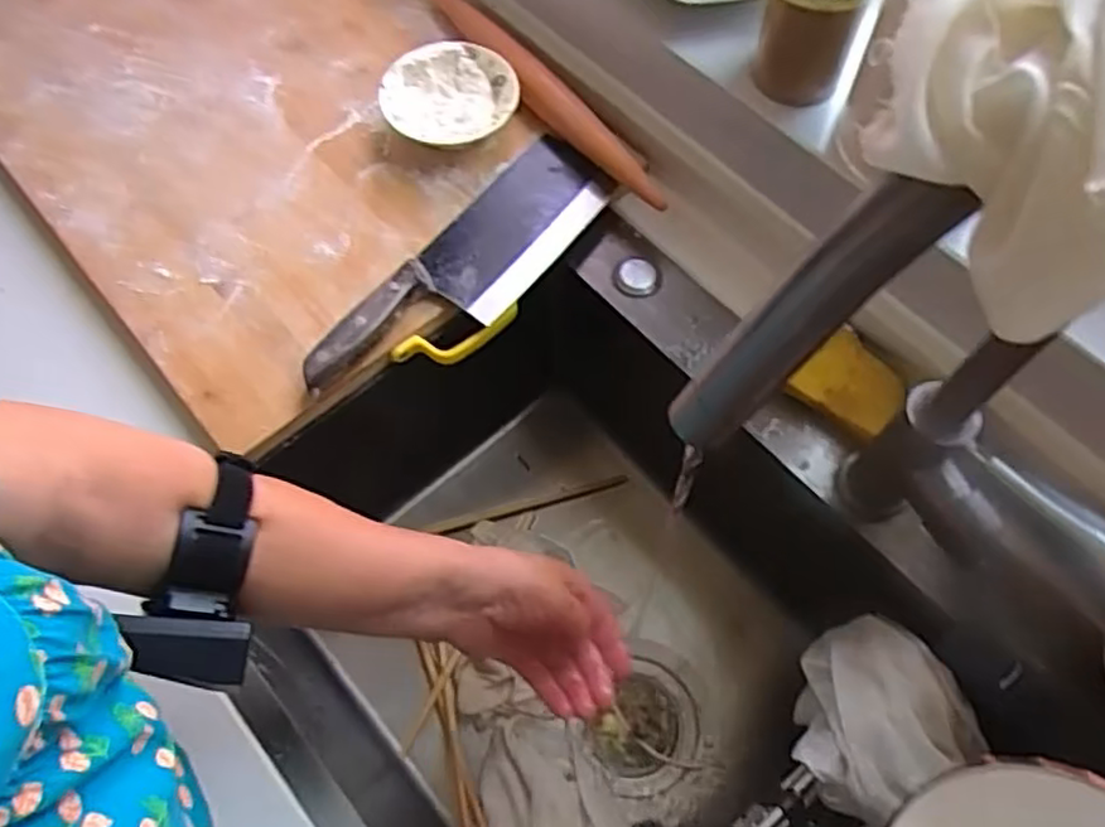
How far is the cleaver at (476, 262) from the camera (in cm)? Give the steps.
Endpoints: (308, 391), (574, 149)
Physical size ≈ 27.1 cm
Size in pixels = √((574 - 308)² + (391 - 149)²) = 360 px
Focal length ≈ 810 px
Distance = focal length × physical size / size in pixels = 810 × 27.1 / 360 = 61.0 cm
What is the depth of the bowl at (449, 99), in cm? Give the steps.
Endpoints: (377, 93), (520, 93)
Physical size ≈ 12.0 cm
Size in pixels = 520 - 377 = 143 px
Distance = focal length × physical size / size in pixels = 810 × 12.0 / 143 = 68.0 cm
